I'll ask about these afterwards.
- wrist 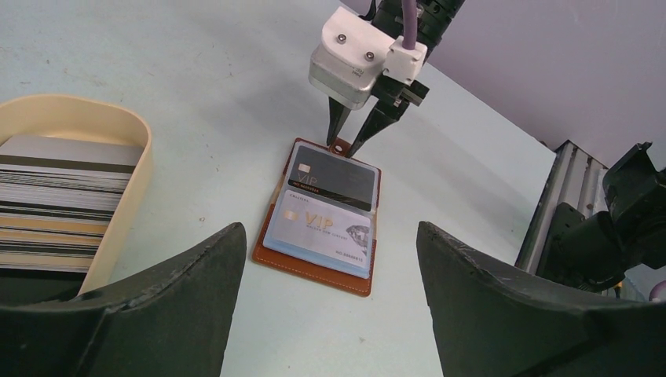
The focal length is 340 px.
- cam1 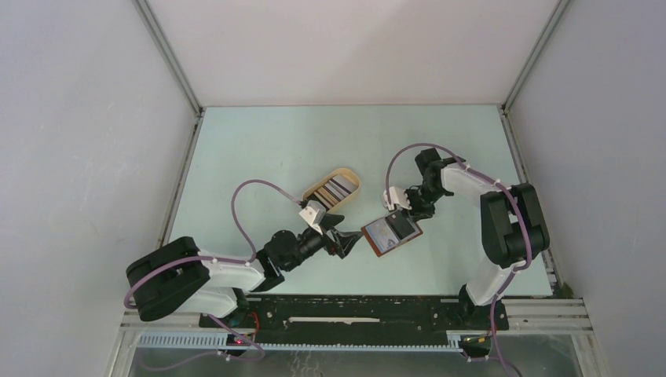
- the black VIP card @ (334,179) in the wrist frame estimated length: 0.091 metres
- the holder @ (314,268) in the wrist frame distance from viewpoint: 0.282 metres
